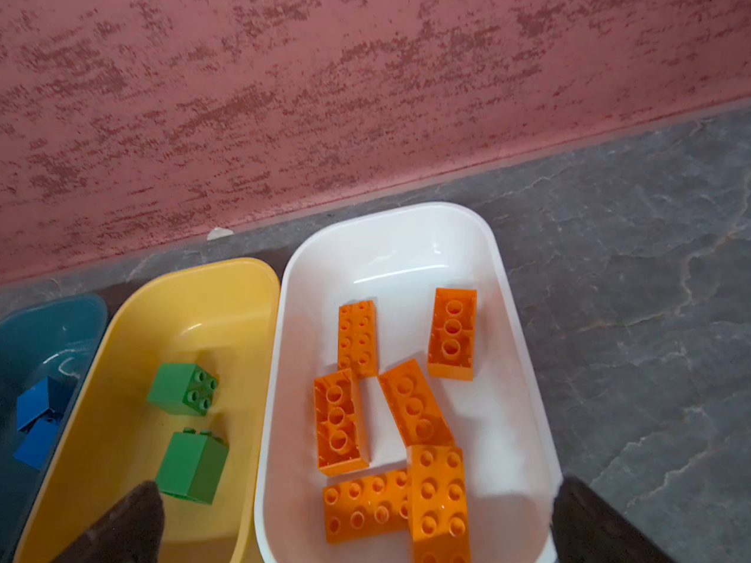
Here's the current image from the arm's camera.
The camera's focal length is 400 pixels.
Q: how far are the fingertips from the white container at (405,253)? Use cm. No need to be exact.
27 centimeters
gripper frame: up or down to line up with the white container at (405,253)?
down
